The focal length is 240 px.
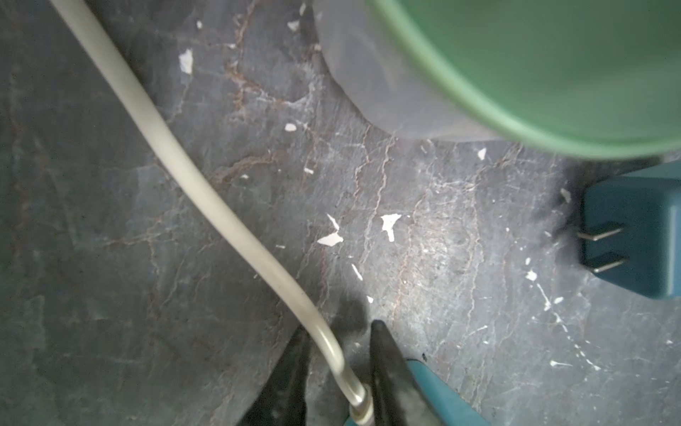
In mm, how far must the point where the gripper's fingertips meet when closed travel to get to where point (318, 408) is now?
34

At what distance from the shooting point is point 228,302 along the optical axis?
0.294ft

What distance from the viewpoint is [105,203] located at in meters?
0.079

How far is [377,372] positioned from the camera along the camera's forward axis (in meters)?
0.077

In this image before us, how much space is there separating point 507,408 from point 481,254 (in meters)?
0.079

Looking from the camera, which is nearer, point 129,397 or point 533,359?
point 129,397

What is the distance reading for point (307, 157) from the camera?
86 millimetres

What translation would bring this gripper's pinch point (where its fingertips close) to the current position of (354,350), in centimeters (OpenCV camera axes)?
(0.6, 0.7, 0.5)

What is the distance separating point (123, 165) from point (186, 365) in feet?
0.237

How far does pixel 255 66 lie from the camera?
0.260 ft

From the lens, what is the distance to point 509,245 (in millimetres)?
103

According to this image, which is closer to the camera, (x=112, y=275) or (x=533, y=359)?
(x=112, y=275)

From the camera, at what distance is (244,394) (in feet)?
0.316

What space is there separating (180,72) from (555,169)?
5.80 inches

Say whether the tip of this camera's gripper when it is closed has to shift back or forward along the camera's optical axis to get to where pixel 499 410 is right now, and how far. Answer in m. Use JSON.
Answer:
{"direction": "forward", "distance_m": 0.022}

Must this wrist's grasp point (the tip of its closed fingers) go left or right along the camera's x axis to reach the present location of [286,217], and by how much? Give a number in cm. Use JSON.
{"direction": "left", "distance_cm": 2.0}

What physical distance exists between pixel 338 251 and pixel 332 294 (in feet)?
0.055

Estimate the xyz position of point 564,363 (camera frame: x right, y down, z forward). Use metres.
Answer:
(0.112, 0.075, 0.119)

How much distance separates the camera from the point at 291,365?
0.075 metres

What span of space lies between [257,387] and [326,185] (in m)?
0.082

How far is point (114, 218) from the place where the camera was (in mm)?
80

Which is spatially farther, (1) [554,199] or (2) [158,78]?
(1) [554,199]

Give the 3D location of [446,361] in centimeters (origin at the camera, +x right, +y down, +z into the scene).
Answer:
(4.8, 6.7, 10.8)

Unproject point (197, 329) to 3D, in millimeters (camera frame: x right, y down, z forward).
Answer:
(-54, 45, 90)
